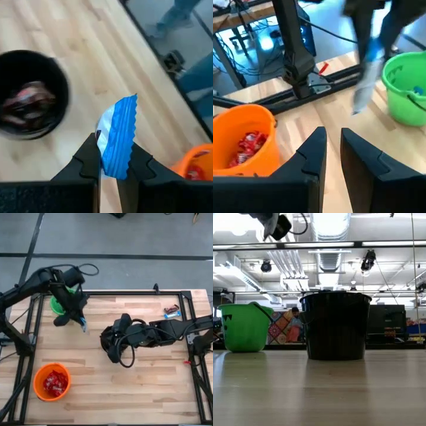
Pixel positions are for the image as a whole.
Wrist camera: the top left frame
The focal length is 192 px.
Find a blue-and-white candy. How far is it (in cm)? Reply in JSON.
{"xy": [117, 137], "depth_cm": 7.7}
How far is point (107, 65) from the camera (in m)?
0.50
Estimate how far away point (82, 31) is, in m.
0.52
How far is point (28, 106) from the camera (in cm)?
34.0
